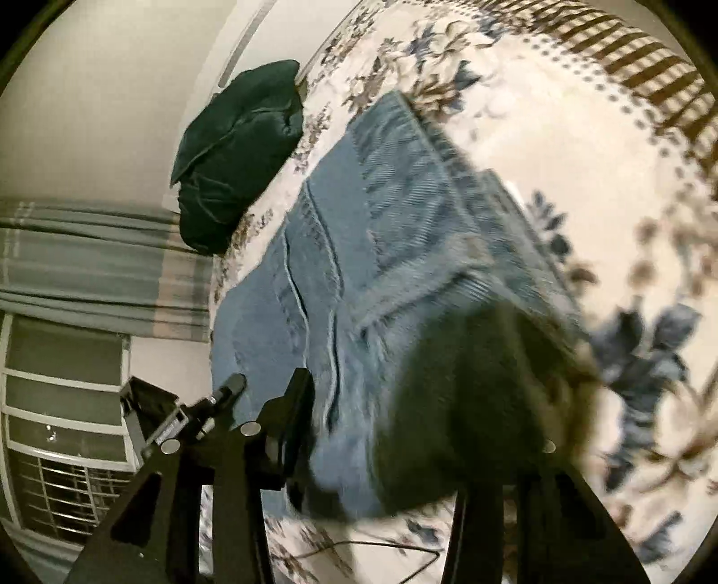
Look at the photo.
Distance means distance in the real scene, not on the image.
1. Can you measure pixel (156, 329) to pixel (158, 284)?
0.33 metres
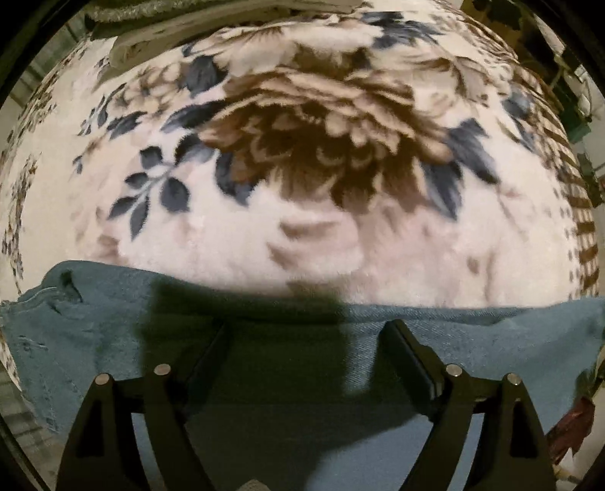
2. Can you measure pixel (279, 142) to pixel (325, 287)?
0.10 metres
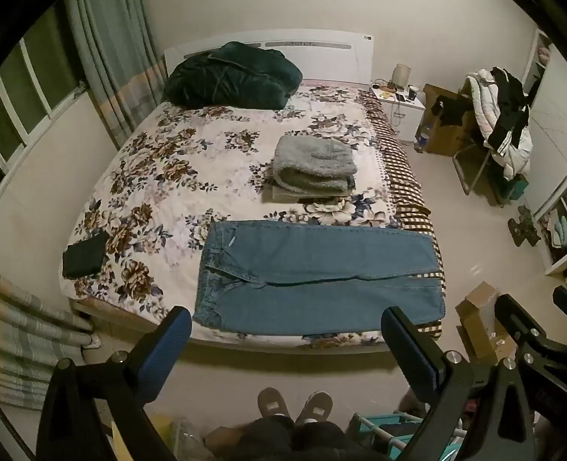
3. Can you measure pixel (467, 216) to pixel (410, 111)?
1.01 metres
